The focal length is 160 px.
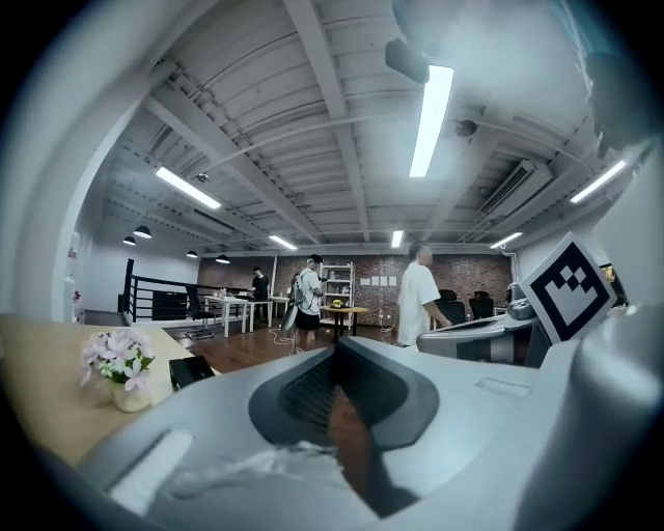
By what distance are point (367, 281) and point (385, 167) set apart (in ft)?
11.090

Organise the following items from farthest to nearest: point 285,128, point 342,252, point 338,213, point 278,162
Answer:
point 342,252 → point 338,213 → point 278,162 → point 285,128

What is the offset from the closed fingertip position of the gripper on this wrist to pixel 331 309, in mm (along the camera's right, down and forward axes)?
(-58, 925, 2898)

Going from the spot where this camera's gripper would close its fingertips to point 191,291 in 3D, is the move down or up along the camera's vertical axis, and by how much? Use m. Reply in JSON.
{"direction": "down", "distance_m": 0.527}

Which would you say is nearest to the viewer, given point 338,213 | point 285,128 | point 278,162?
point 285,128

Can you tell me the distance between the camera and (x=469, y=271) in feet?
13.022

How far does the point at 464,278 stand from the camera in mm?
3975

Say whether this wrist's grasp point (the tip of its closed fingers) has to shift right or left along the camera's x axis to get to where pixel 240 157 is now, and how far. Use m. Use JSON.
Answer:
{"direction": "left", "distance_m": 1.320}

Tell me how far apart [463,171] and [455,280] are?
3.536m

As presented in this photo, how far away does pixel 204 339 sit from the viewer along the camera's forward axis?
2129 millimetres

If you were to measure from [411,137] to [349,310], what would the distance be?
2.931 m

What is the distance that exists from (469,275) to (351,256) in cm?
384.4

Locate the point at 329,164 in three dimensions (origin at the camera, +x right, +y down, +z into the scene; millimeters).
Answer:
(-69, -1435, 2125)

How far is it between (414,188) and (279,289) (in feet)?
16.048

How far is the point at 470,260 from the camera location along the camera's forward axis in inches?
158.45

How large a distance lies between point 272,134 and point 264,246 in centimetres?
440.8

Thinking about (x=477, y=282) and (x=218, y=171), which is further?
(x=477, y=282)

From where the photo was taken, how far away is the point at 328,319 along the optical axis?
14.969 feet

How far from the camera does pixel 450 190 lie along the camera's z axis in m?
2.187

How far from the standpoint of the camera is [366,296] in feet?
15.277

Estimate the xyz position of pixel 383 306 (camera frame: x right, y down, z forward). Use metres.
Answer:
(1.472, 1.384, 4.451)

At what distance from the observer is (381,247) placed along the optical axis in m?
4.880

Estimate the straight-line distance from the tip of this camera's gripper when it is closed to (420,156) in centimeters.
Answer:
170.7

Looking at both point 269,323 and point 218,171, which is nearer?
point 218,171

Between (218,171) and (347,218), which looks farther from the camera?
(347,218)

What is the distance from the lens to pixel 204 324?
2745 mm

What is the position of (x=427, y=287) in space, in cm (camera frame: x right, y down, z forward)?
(66.4, 19.6, 100.2)
